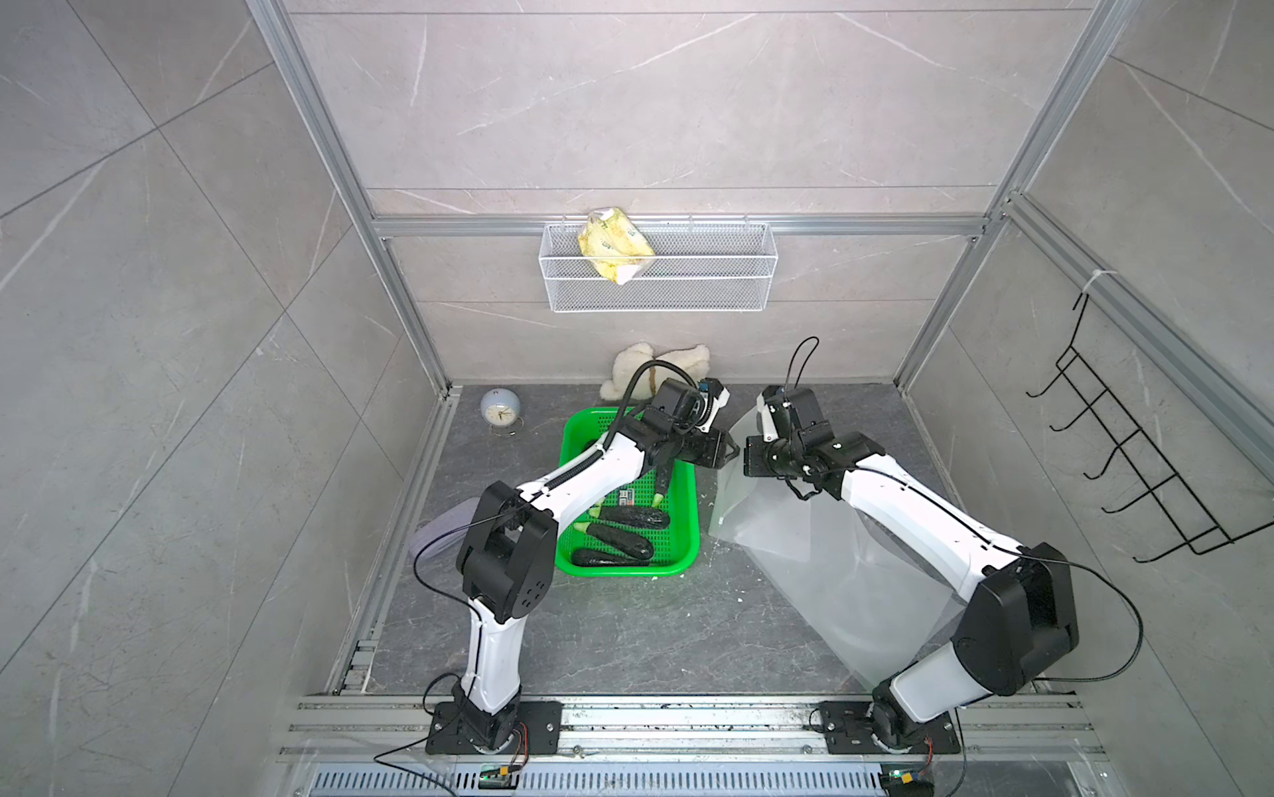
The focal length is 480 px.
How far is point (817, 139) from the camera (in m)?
0.828
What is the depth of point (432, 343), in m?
1.168
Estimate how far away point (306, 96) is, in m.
0.760
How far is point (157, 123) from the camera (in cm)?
55.1
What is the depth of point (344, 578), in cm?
89.8
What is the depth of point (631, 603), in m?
0.877
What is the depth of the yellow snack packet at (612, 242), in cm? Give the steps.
Opposite edges: (588, 218), (636, 266)
Actual size ≈ 12.4 cm
Size in the image = √((636 - 588)² + (266 - 218)²) = 68 px
Distance from the camera = focal length · actual size / size in the image = 480 · 12.4 / 68 = 87.5 cm
